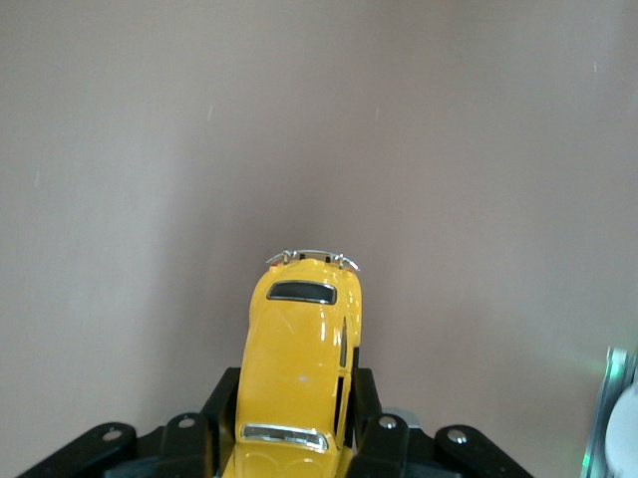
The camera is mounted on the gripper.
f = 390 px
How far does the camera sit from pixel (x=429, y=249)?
17.1 inches

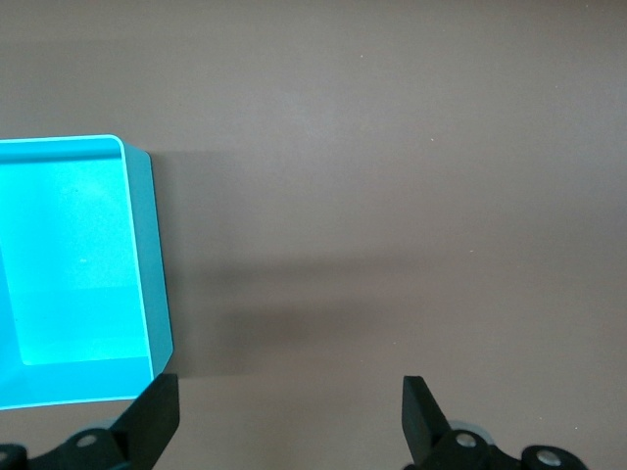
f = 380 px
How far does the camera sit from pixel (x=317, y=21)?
19.4 inches

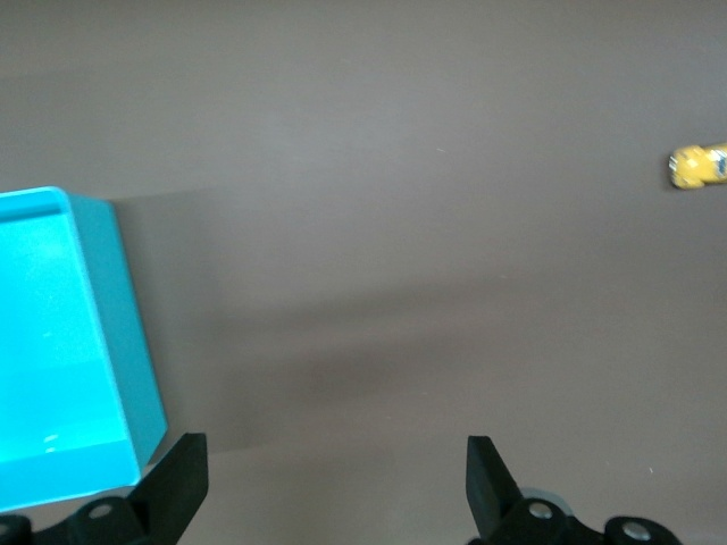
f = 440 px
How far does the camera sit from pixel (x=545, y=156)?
20.6 inches

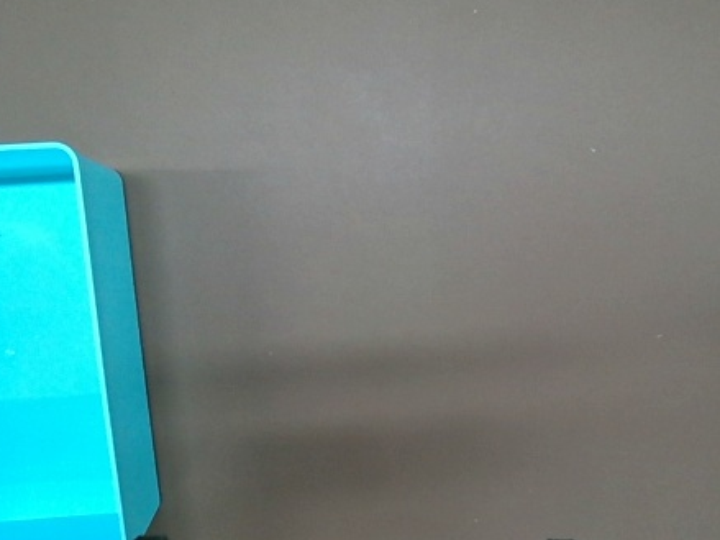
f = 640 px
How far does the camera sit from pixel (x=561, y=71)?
20.4 inches

